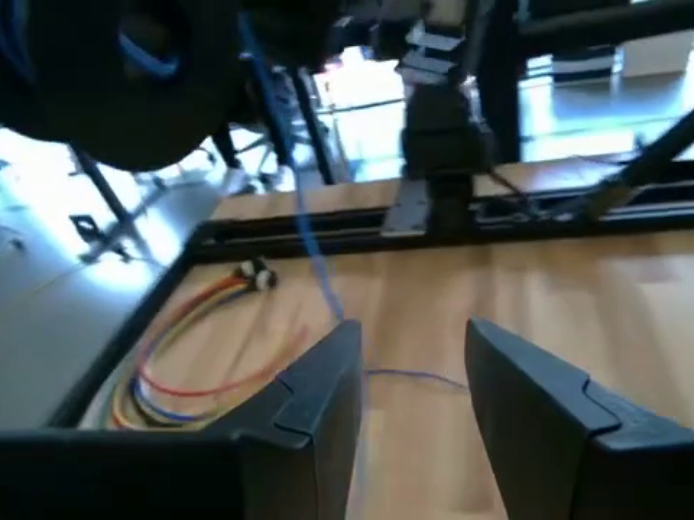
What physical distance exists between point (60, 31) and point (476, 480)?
341mm

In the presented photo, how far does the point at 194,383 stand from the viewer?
473mm

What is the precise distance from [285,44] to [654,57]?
3018 millimetres

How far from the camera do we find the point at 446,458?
345mm

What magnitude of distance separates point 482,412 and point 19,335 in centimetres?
271.0

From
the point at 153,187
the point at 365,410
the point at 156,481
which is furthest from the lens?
the point at 153,187

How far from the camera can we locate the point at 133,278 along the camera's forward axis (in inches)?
95.93

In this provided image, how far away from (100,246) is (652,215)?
9.744 feet

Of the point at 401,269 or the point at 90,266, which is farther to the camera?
the point at 90,266

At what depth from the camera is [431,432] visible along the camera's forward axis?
14.40 inches

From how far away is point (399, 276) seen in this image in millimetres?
527

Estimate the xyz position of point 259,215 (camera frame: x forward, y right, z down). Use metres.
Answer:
(0.716, -0.132, -0.067)

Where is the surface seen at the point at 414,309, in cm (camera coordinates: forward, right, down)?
(47.8, 6.9, 5.1)

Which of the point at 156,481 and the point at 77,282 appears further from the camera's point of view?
the point at 77,282

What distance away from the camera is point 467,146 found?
1.579ft

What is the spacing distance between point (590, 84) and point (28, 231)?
12.547 ft

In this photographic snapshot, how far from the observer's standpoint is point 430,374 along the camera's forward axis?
40.9 cm

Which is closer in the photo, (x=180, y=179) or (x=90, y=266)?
(x=90, y=266)

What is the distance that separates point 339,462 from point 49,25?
4.93 inches

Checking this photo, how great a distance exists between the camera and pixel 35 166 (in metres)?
3.82

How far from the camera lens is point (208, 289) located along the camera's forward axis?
582 millimetres

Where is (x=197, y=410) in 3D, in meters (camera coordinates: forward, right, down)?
(0.440, -0.140, 0.142)

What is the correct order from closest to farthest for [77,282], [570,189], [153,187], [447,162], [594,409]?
[594,409]
[447,162]
[570,189]
[77,282]
[153,187]
